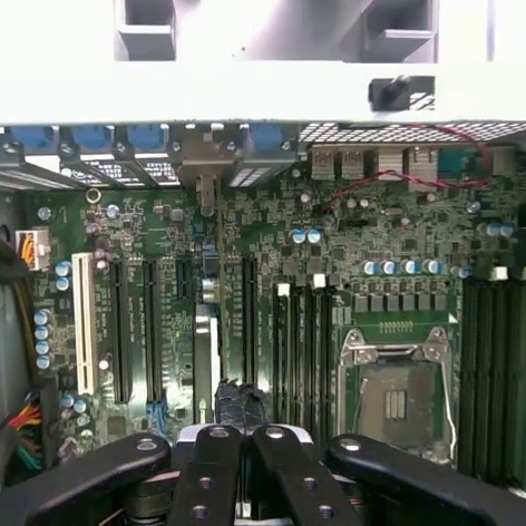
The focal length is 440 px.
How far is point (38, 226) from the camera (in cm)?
26.9
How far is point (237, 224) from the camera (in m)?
0.28
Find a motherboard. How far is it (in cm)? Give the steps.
Location: (313, 291)
Edge pixels: (35, 306), (463, 306)
Span in pixels = 463 - 35 = 428 px
Physical span ≈ 27.4 cm
Distance from the camera = focal length * physical span / span in pixels = 440 * 27.4 / 428 = 28.2 cm
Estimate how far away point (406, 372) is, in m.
0.28
